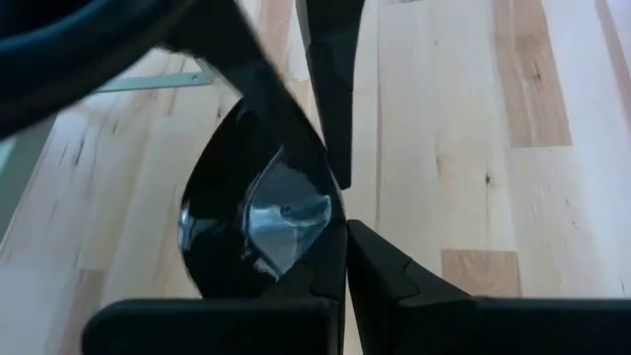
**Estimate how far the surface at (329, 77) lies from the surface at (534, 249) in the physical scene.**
18.5 cm

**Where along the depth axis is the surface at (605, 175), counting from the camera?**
20.8 cm

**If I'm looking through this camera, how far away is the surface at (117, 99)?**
33.8 cm

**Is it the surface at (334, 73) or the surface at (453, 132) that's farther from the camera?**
The surface at (453, 132)

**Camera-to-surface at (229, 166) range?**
11.7 cm

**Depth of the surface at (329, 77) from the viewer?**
10.0 cm

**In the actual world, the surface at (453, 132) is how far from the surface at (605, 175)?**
9.9 cm

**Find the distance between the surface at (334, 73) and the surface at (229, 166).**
5.0 cm

